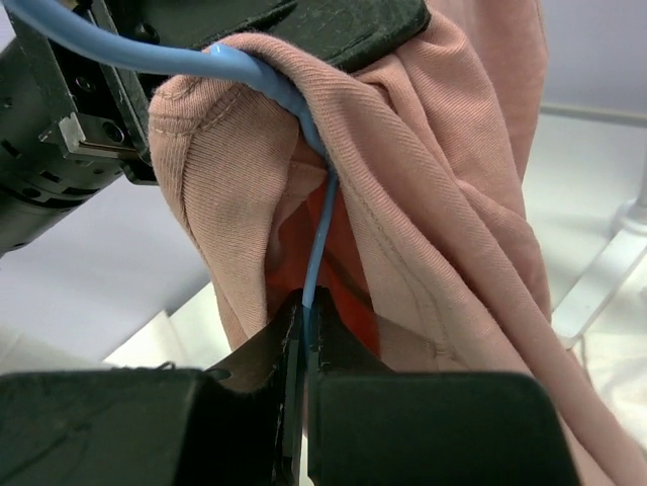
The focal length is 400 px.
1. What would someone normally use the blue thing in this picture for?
Hanging up clothes
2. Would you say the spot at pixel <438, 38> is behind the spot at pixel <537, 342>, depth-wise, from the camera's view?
nope
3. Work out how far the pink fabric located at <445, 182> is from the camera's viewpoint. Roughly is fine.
11 cm
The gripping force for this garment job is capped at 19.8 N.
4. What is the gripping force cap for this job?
The gripping force is capped at 19.8 N.
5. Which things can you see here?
A pink garment, a blue hanger, dark gripper jaws, part of another black robot arm or gripper, and a white background.
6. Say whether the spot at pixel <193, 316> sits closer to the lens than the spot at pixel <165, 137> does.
nope
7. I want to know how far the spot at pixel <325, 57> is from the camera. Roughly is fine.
11 cm
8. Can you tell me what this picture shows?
A close view from a gripper shows pink cloth draped over a blue hanger, with black robotic hardware at the upper left and dark jaws at the bottom.
